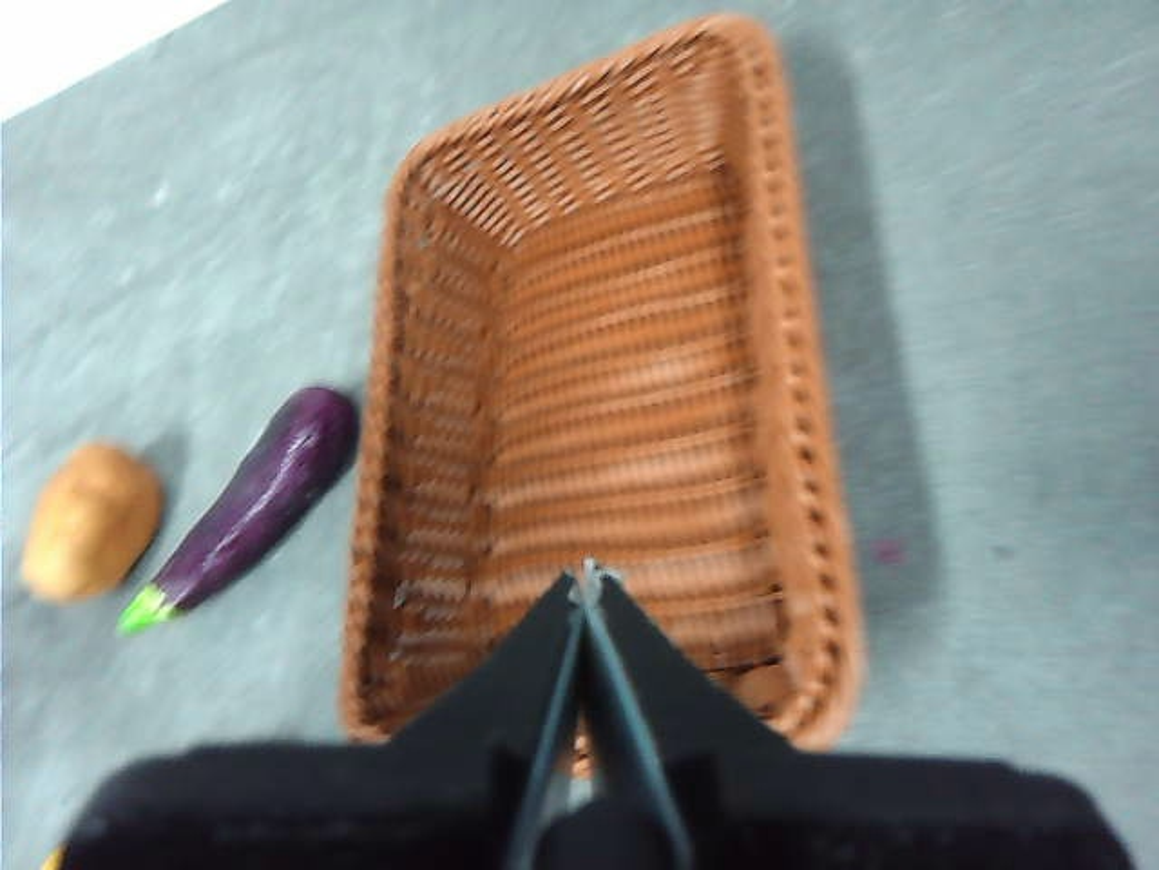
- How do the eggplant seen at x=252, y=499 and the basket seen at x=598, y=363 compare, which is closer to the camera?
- the basket
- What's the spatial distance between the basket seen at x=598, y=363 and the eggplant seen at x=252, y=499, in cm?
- approx. 19.8 cm
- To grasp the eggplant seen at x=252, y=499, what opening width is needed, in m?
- approx. 0.038 m
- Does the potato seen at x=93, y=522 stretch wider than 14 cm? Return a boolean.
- false
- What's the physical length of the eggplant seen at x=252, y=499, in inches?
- approx. 6.5 in
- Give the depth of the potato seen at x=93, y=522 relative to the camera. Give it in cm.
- approx. 45.3 cm
